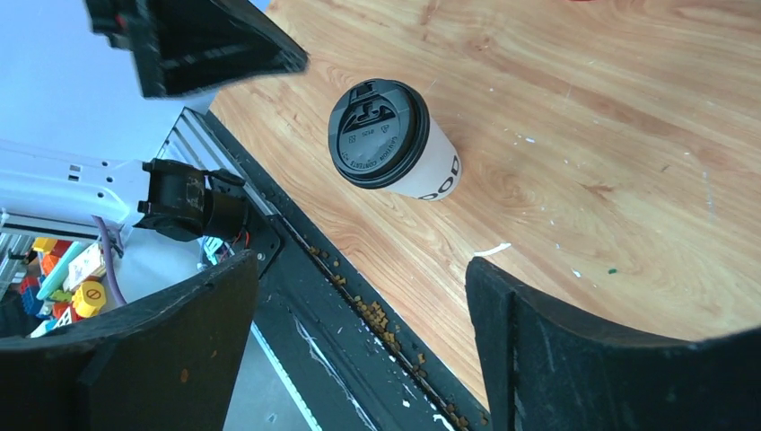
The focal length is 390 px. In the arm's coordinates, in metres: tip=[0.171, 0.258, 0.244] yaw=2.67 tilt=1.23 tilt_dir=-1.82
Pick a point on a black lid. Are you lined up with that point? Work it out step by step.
Black lid: at (379, 126)
Where the gripper would land if lowered vertically: (513, 296)
Gap right in the picture: about -0.057 m
Gap up in the picture: about 0.123 m
Picture right, in the arm's axes = (cos(yaw), sin(yaw)) = (cos(2.67), sin(2.67)) = (-0.891, 0.454)
Picture up, in the arm's axes = (-sin(yaw), cos(yaw)) = (-0.454, -0.891)
Move = gap right * picture right + gap up * picture up = -0.057 * (-0.891, 0.454) + 0.123 * (-0.454, -0.891) = (-0.005, -0.135) m
Goal = tip + move = (0.171, 0.258) + (-0.005, -0.135) = (0.166, 0.123) m
Distance to move = sqrt((-0.005)^2 + (-0.135)^2) = 0.135 m
Lined up (within 0.02 m)? 0.135 >= 0.02, so no
